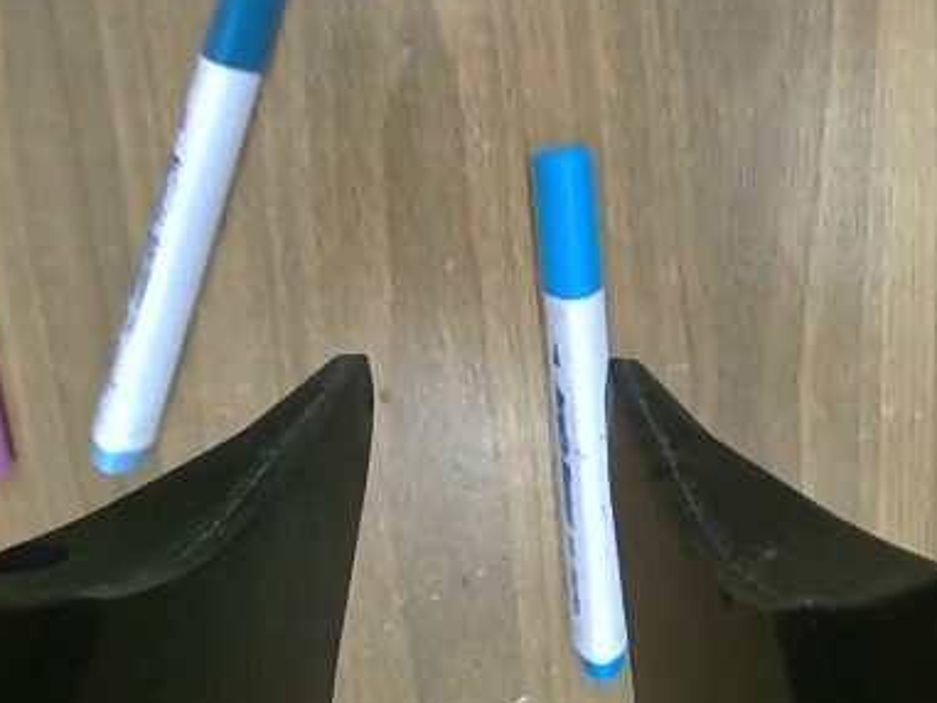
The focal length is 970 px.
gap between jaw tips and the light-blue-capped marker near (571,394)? I'd put it at 6.0 cm.
